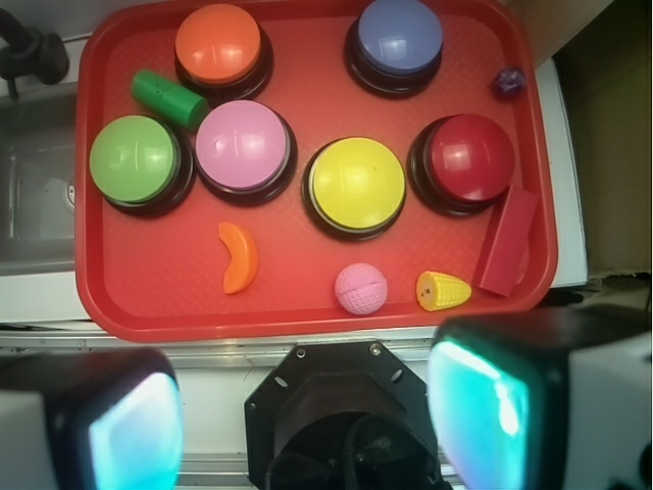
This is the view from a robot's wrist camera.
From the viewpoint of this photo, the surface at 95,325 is 11.3 in away.
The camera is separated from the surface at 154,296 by 11.2 in.
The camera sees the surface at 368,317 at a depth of 10.9 in.
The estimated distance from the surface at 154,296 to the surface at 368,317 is 7.2 in.
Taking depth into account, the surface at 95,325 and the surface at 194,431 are 5.0 in apart.
